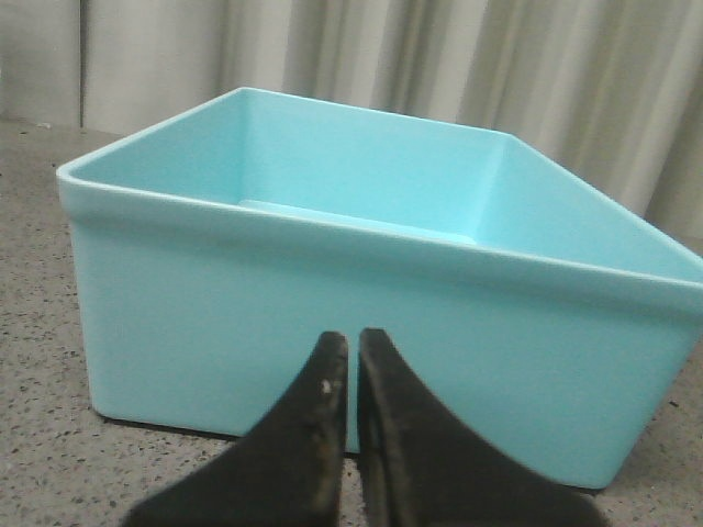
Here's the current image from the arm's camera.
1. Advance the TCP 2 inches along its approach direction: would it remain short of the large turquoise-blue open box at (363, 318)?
yes
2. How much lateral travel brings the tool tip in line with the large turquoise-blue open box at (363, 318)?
0.2 inches to the right
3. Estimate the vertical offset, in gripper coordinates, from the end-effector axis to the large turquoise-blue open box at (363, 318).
1.0 inches down
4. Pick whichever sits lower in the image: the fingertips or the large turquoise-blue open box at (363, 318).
the fingertips
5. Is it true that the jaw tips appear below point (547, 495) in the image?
no
